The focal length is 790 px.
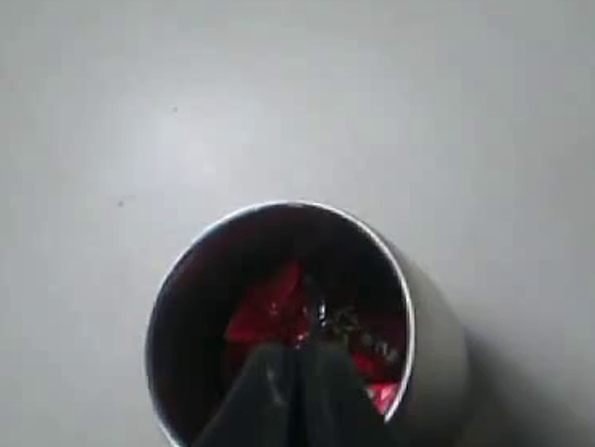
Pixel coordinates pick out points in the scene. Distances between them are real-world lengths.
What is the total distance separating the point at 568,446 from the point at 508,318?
39 mm

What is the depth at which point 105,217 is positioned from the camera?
1.014ft

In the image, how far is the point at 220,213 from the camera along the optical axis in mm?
291

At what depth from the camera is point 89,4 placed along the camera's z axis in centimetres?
35.6

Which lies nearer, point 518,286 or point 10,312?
point 518,286

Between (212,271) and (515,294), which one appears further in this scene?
(515,294)

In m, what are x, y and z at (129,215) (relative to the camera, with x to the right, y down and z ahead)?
(-0.064, -0.003, 0.305)

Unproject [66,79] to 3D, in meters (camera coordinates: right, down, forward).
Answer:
(-0.100, -0.062, 0.344)

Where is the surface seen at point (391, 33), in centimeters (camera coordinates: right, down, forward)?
(3.5, -7.1, 29.2)

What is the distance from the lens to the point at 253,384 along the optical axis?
0.330 feet

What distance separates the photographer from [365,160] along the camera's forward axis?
0.908 ft

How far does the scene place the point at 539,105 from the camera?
26.1cm

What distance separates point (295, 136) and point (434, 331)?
4.79 inches

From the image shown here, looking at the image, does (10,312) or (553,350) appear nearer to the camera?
(553,350)

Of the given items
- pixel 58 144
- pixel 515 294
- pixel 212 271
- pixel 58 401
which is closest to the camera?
pixel 212 271

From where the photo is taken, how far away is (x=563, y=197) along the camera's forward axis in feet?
0.81

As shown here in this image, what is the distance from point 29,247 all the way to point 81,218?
0.02m

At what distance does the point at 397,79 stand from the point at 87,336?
14.6 centimetres

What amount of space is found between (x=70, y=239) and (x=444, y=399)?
0.17 metres

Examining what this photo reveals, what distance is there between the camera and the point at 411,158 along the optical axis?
270 millimetres

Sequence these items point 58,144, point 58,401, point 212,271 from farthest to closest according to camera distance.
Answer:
point 58,144, point 58,401, point 212,271

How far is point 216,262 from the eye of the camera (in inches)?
8.07

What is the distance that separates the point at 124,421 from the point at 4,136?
0.14 meters
